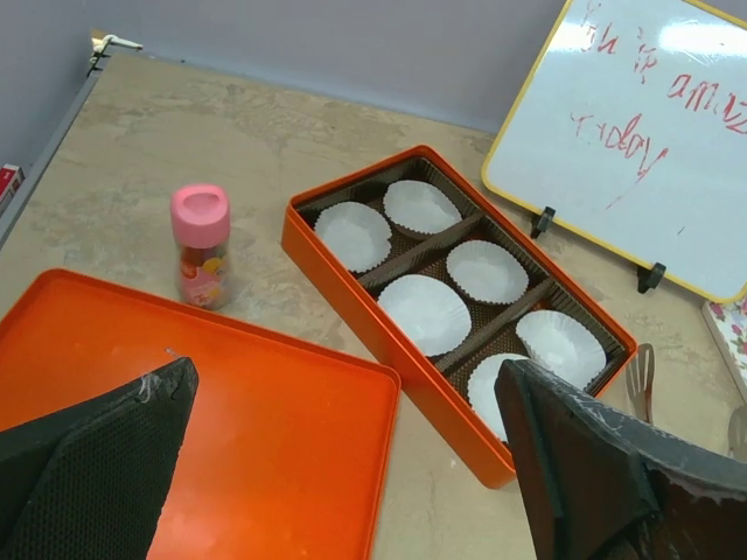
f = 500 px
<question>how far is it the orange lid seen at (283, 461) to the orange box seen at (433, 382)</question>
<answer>Close to 5.3 in.</answer>
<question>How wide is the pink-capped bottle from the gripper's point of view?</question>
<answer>1.4 in wide.</answer>
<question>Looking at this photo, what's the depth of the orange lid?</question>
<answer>About 15.4 in.</answer>
